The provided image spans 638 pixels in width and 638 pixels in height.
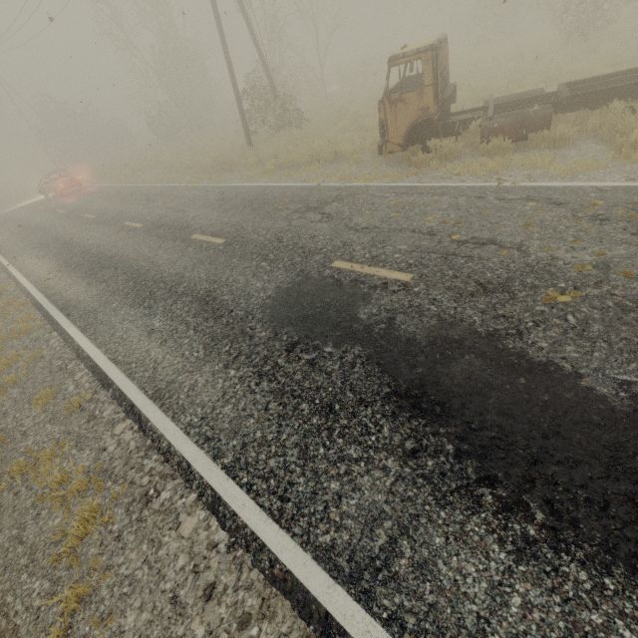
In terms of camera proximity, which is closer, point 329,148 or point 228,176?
point 329,148

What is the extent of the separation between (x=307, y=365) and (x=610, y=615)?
123 inches

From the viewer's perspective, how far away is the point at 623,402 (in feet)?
8.99

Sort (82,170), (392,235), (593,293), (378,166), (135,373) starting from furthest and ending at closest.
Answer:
1. (82,170)
2. (378,166)
3. (392,235)
4. (135,373)
5. (593,293)

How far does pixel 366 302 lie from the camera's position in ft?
15.3

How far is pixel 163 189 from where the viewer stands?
582 inches

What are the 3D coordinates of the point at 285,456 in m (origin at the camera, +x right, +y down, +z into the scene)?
(-0.34, 1.41, 3.29)

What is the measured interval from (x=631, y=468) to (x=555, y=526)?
2.49ft

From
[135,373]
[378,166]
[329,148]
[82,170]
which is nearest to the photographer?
[135,373]

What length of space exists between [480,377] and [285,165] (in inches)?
458

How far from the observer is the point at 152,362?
16.8ft

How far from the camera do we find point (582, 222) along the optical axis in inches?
187

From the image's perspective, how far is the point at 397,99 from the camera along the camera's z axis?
8391 mm

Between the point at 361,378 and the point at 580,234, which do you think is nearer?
the point at 361,378

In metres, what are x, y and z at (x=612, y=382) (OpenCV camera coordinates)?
(2.65, 0.57, 2.88)

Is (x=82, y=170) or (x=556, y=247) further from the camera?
(x=82, y=170)

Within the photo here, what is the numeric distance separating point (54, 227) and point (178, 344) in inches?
565

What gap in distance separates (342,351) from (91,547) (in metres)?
3.40

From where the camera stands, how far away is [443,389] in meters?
3.30

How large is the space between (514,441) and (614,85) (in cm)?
934

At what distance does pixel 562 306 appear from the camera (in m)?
3.65

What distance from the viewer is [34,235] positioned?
48.0ft
